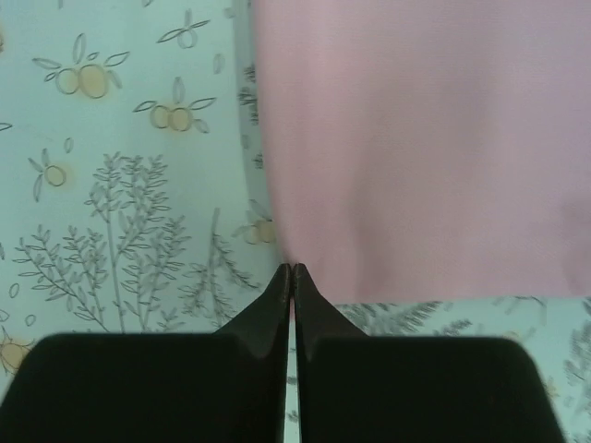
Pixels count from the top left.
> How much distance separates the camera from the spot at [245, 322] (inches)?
It's roughly 3.4 inches from the lens.
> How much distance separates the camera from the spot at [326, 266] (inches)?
It's roughly 6.6 inches from the lens.
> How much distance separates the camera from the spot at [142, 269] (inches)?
It's roughly 6.5 inches from the lens.
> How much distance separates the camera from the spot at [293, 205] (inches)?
It's roughly 6.3 inches from the lens.
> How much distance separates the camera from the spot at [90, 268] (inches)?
It's roughly 6.4 inches from the lens.
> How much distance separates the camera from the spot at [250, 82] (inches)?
It's roughly 5.9 inches from the lens.
